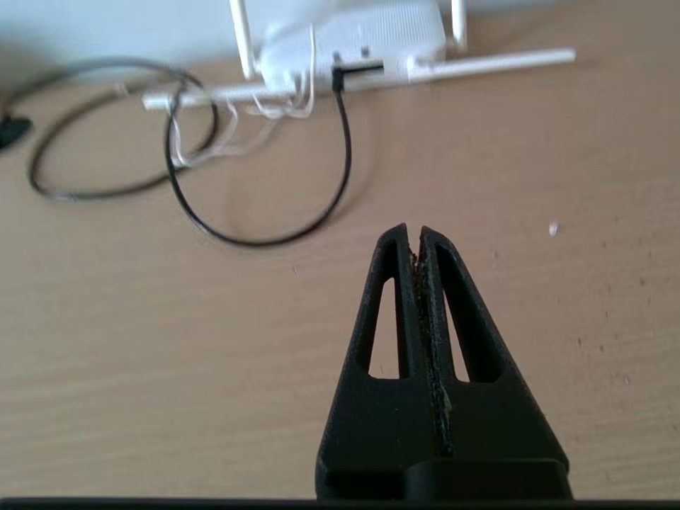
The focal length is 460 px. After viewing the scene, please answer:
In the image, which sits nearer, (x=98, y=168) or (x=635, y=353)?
(x=635, y=353)

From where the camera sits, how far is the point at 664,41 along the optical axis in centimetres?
45.0

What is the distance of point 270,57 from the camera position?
1.680 ft

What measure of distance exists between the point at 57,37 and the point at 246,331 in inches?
19.77

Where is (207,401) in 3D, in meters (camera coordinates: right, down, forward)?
(-0.089, 0.099, 0.318)

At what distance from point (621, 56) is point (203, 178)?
1.423ft

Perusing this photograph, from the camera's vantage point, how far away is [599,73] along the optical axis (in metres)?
0.438

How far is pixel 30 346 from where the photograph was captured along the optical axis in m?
0.368

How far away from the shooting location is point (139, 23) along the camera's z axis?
23.20 inches

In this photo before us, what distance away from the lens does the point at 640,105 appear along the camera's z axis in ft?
1.324

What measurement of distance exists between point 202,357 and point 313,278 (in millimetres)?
97

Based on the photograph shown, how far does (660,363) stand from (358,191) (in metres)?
0.257

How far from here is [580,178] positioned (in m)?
0.366

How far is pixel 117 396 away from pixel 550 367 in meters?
0.294

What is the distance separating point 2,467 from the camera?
32.1 centimetres

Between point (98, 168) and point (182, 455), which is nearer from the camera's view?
point (182, 455)

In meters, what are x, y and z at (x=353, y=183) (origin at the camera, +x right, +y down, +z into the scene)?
(0.013, -0.063, 0.408)

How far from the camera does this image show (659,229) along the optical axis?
326 millimetres

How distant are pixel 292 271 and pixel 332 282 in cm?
3.5

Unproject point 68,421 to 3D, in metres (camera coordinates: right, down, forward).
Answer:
(-0.187, 0.115, 0.330)
